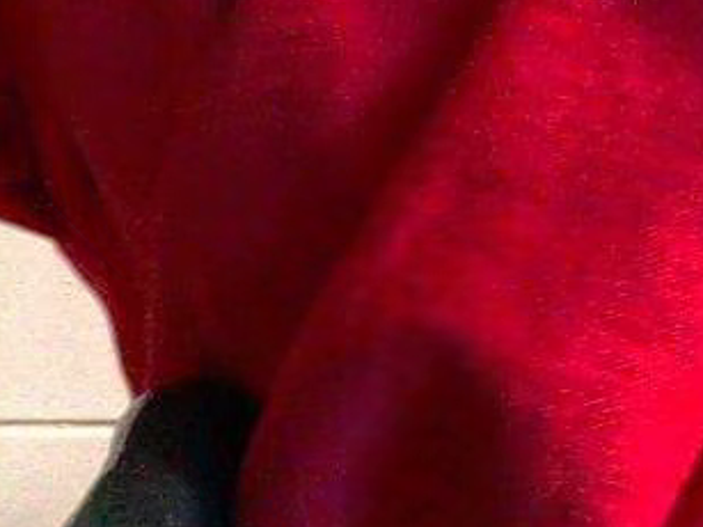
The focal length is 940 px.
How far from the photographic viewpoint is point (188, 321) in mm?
84

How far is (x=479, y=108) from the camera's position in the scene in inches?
2.57

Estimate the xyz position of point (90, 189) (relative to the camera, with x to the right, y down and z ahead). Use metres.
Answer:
(-0.027, -0.008, 0.097)

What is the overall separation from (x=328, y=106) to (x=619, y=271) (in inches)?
0.94

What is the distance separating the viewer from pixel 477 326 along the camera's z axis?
0.06 metres

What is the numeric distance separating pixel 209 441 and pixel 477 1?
40 millimetres

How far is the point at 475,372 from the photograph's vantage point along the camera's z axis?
6.3 cm

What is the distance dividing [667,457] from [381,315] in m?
0.02

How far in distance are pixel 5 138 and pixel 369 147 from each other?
0.175 feet

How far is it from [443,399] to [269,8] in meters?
0.03

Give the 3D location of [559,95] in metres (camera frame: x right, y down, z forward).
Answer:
(0.014, -0.011, 0.064)

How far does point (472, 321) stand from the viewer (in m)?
0.06

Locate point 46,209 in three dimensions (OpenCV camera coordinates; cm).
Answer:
(-3.7, -0.6, 11.4)

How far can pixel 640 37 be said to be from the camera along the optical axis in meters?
0.07

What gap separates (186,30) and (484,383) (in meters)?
0.04

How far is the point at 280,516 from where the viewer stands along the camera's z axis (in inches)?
2.85

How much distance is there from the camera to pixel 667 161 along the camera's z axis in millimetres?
64

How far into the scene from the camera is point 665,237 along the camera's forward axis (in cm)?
6.2
